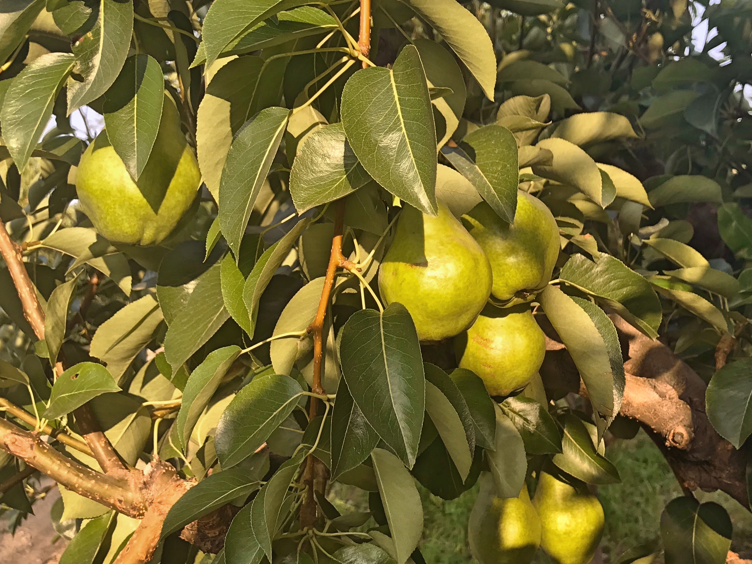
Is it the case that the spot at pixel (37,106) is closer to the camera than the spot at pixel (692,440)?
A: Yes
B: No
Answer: A: Yes
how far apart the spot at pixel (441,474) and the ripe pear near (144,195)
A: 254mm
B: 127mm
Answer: A: 254mm
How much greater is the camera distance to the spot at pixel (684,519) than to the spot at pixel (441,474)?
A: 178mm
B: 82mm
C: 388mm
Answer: A: 178mm
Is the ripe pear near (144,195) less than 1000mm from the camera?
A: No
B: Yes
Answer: B: Yes
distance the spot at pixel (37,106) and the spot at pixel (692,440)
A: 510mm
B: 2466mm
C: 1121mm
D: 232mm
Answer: A: 510mm
